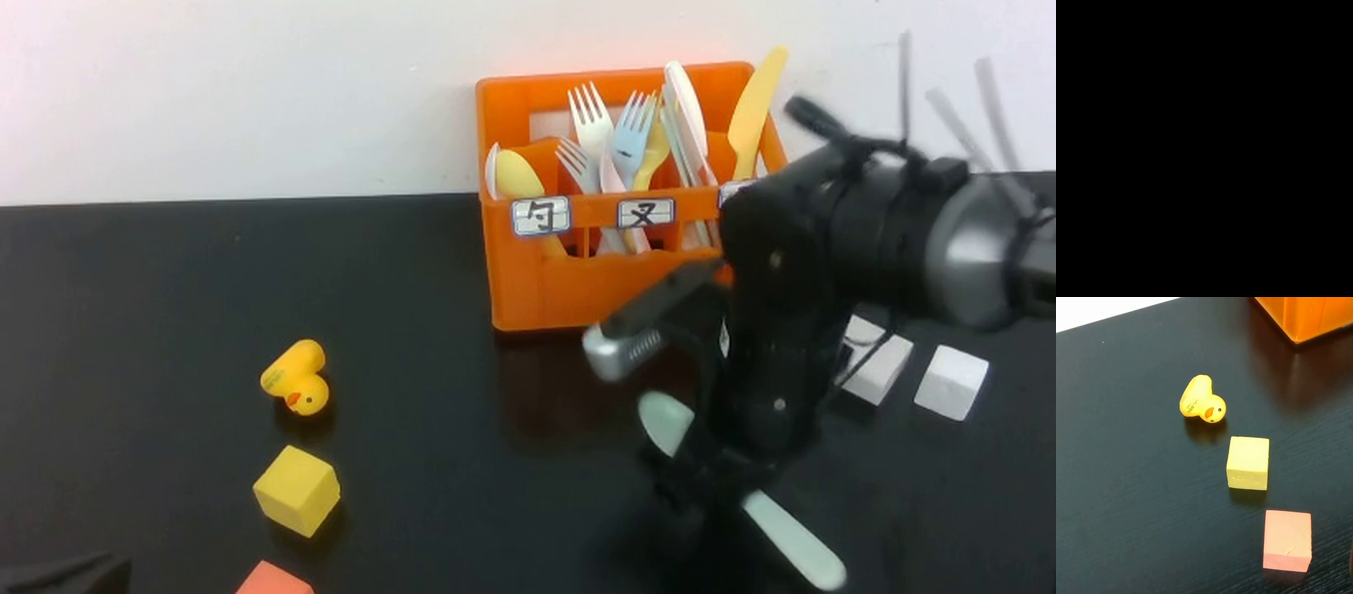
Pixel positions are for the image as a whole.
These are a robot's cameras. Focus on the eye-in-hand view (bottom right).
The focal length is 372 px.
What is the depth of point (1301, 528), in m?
0.304
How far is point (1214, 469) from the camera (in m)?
0.384
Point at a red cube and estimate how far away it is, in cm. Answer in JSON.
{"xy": [1287, 540], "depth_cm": 29.9}
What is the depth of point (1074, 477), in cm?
38.7
